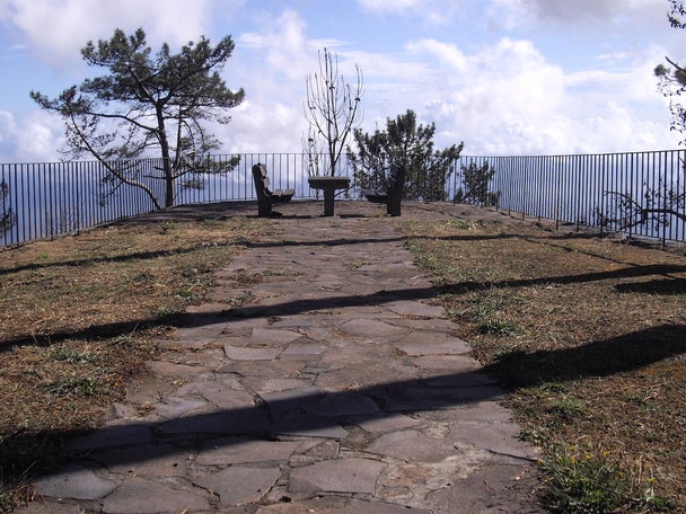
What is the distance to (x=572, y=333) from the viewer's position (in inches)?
197

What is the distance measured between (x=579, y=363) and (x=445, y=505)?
1.96 meters

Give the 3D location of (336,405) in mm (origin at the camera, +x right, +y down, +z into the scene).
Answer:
(-32, 737, 3650)

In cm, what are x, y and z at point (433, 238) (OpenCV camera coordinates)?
(134, -28, 1094)

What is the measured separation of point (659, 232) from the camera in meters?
11.0

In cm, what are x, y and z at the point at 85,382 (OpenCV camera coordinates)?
(-138, 67, 387)

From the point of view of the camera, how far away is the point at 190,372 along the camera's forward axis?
420 cm

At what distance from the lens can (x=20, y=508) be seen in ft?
8.29

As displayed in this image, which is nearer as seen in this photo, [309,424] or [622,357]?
[309,424]

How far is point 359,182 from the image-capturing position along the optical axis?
77.7 feet

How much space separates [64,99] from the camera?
21133mm

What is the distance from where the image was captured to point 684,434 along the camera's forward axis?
10.7 ft

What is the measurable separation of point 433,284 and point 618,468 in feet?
13.9

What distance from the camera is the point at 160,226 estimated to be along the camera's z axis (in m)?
13.1

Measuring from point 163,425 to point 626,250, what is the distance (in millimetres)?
7843

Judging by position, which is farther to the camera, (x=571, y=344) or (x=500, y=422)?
(x=571, y=344)

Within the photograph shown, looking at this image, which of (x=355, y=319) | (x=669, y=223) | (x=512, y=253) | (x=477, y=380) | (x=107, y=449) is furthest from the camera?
(x=669, y=223)

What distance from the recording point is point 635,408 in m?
3.55

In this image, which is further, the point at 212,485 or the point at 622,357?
the point at 622,357

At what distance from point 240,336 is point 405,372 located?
1.35m

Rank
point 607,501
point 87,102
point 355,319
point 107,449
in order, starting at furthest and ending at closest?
point 87,102 → point 355,319 → point 107,449 → point 607,501

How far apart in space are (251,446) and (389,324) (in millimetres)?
2410

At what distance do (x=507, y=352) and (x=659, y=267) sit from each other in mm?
4385
